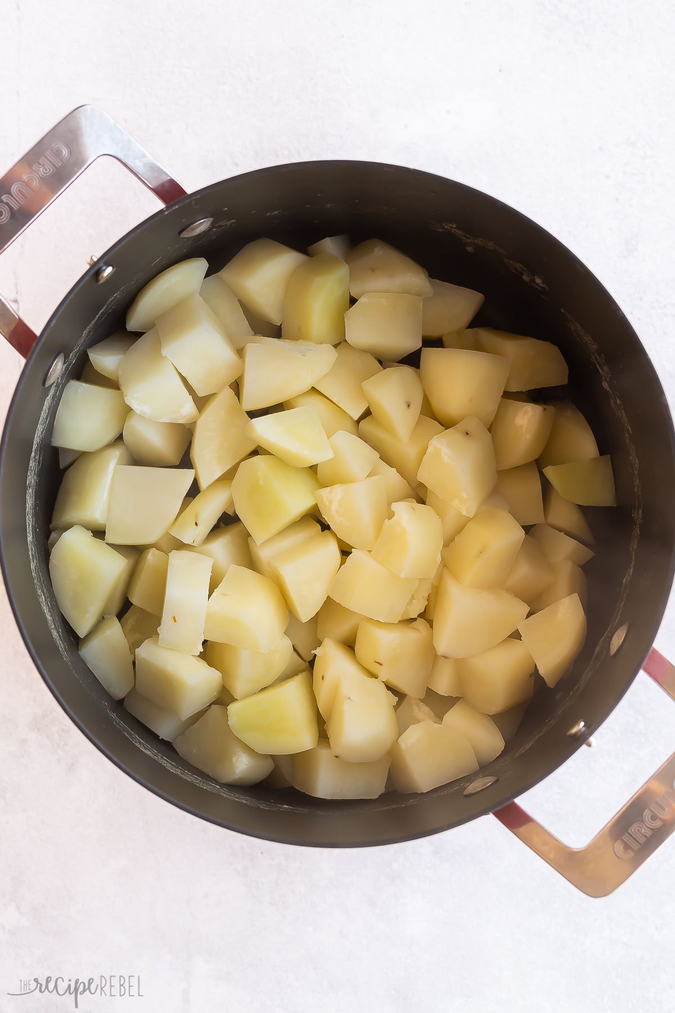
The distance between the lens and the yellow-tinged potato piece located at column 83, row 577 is 35.6 cm.
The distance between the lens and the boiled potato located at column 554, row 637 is 37.3 cm.
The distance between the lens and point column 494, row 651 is 37.7 cm.
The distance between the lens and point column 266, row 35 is 39.9 cm.
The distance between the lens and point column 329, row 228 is 39.1 cm.
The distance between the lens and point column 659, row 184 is 40.4 cm.
